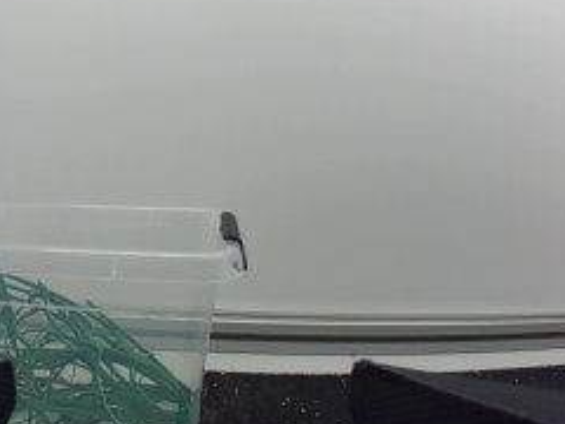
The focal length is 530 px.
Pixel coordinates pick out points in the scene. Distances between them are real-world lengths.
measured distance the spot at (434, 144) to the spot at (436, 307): 20.8 centimetres.
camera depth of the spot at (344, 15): 60.9 centimetres.
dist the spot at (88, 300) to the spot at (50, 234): 18.9 centimetres.
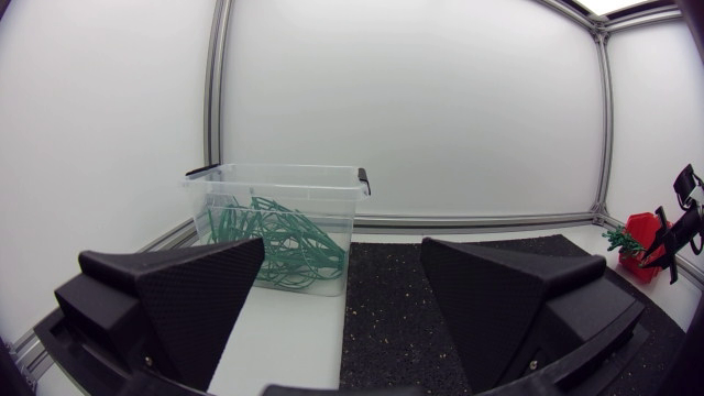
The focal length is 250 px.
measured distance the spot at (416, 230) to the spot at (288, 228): 38.3 centimetres.
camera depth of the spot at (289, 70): 58.9 centimetres.
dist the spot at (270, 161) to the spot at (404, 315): 49.6 centimetres.
